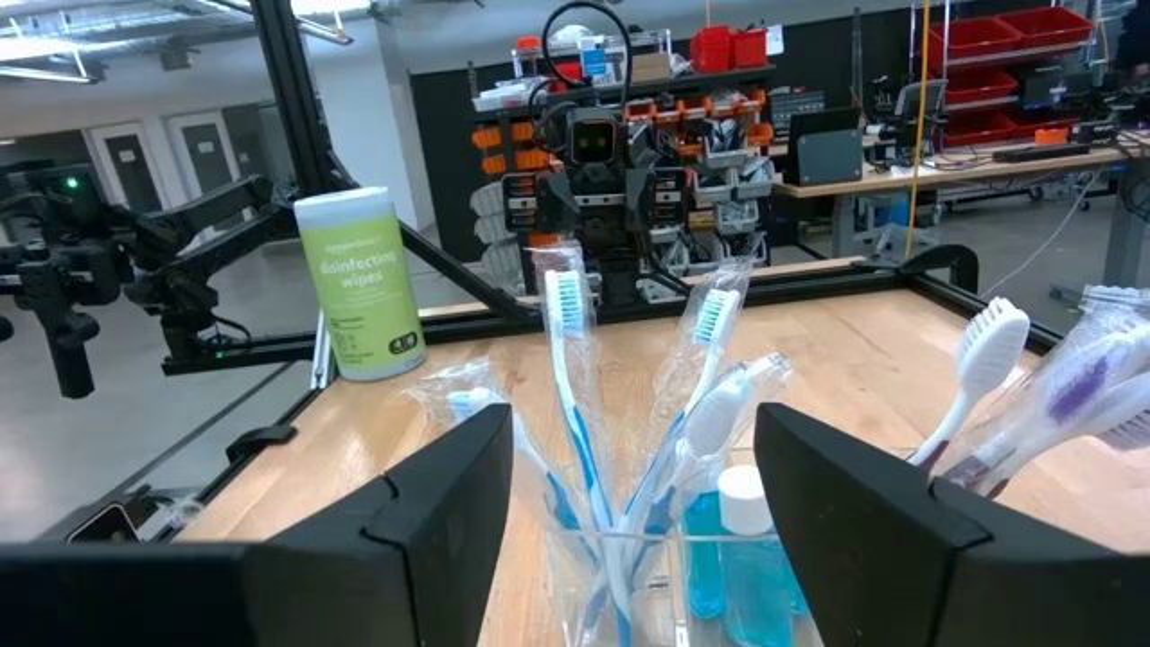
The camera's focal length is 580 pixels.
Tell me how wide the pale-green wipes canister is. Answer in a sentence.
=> To fit around the pale-green wipes canister, the fingers should spread 10 cm.
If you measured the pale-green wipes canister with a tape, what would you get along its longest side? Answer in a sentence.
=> At full length, the pale-green wipes canister measures close to 21 cm.
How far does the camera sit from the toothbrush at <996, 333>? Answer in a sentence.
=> The camera's distance to the toothbrush at <996, 333> comes out to 18 cm.
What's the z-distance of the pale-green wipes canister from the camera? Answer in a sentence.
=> The estimated depth of the pale-green wipes canister from the camera is 61 cm.
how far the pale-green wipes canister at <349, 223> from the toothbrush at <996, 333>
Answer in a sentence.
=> Measured in 3D, the distance from the pale-green wipes canister at <349, 223> to the toothbrush at <996, 333> is 58 cm.
